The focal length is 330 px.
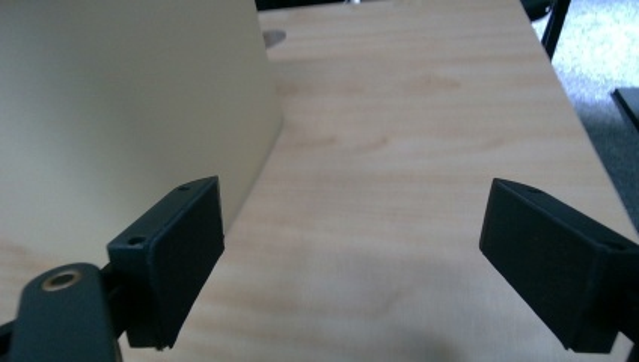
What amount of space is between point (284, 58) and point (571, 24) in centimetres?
169.6

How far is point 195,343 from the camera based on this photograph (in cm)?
13.5

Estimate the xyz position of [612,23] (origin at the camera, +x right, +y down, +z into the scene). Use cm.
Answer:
(124.2, -66.5, 138.1)

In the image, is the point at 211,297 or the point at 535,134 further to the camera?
the point at 535,134

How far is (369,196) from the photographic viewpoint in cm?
17.3

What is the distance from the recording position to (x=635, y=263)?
6.1 cm

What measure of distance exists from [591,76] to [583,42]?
25.5 cm

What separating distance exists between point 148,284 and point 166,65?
0.08 m

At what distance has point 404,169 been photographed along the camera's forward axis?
0.18 m

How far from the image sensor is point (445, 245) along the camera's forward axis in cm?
14.6

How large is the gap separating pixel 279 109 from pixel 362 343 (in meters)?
0.15

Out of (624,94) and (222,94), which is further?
(624,94)

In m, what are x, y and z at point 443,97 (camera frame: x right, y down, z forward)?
(0.085, -0.057, 0.222)

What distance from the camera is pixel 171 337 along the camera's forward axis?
2.69 inches

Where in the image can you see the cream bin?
(128, 113)

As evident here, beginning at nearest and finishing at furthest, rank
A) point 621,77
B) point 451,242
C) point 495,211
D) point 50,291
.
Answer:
point 50,291, point 495,211, point 451,242, point 621,77

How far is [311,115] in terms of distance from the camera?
23.4 cm

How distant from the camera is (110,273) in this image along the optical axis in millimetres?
63
